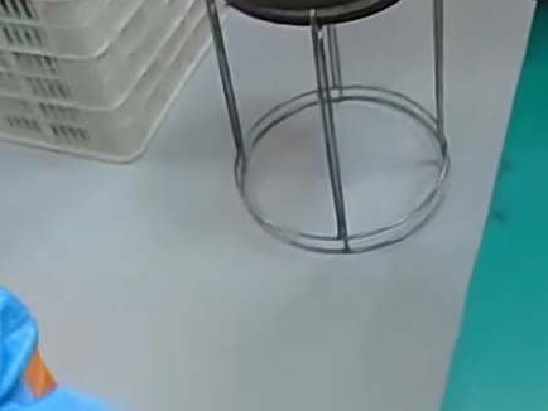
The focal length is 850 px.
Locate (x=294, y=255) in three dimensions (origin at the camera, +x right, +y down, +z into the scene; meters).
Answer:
(0.035, 0.082, 1.401)

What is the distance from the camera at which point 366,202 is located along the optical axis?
143.0 centimetres

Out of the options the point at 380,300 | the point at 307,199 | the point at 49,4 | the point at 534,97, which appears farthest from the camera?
the point at 307,199

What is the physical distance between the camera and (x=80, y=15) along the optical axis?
126.5 centimetres

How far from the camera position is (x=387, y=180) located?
4.657ft

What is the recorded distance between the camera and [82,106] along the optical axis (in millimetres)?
1399

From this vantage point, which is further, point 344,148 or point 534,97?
point 344,148

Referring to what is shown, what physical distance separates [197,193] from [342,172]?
0.842 feet

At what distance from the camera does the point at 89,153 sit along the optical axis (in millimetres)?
1508

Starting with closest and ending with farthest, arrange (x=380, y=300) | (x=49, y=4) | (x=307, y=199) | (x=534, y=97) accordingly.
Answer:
(x=534, y=97)
(x=49, y=4)
(x=380, y=300)
(x=307, y=199)

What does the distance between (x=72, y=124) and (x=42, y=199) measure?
240 millimetres

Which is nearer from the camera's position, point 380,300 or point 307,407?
point 380,300

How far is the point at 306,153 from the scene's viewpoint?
1533 mm

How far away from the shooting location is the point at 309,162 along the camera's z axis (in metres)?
1.530

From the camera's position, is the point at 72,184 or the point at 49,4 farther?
the point at 72,184

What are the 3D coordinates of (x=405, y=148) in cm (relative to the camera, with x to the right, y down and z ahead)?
(22.0, -9.6, 140.1)

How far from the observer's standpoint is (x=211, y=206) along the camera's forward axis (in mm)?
1485

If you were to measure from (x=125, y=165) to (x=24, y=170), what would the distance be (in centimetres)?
22.5

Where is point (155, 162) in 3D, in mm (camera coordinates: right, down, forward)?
(-211, -78, 1517)

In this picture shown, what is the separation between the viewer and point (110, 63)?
4.466ft

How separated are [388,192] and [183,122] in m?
0.456

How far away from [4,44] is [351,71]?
57.0 centimetres

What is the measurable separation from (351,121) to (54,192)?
576 millimetres
